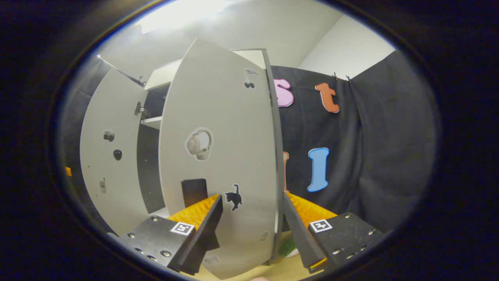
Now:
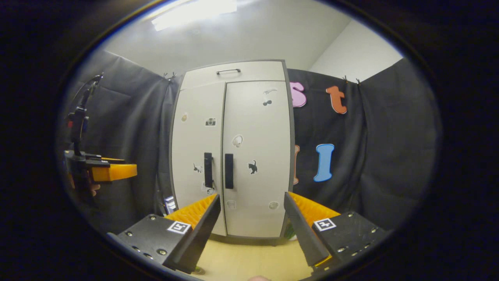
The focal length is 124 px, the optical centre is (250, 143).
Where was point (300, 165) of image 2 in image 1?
[290, 174]
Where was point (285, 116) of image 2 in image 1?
[268, 112]
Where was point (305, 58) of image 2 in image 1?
[291, 59]
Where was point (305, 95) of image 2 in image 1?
[291, 93]
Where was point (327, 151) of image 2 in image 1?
[321, 156]
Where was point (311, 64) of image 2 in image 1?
[299, 64]
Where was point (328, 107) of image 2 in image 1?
[319, 106]
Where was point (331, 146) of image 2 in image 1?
[325, 150]
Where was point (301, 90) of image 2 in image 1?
[288, 88]
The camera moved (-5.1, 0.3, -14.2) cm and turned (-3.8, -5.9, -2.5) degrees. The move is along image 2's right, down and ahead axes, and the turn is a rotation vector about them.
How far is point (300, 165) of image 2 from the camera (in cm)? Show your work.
In image 1: (290, 174)
Lens distortion: too large to triangulate
Depth ≈ 80.6 cm
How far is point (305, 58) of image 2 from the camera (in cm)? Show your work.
In image 1: (291, 59)
Lens distortion: too large to triangulate
Depth ≈ 158.1 cm
